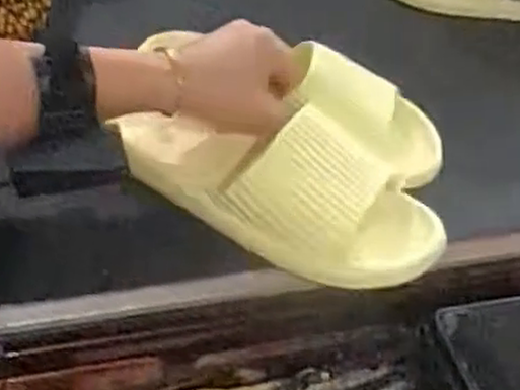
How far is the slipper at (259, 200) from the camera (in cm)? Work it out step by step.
Opposite edges: (138, 115), (402, 284)
True span across the line of sight ≈ 21.3 cm
Span in pixels = √((402 − 138)² + (284 − 115)²) = 313 px
Focal length ≈ 780 px
Distance from the camera = focal length × true span ÷ span in pixels = 780 × 21.3 ÷ 313 = 53.1 cm
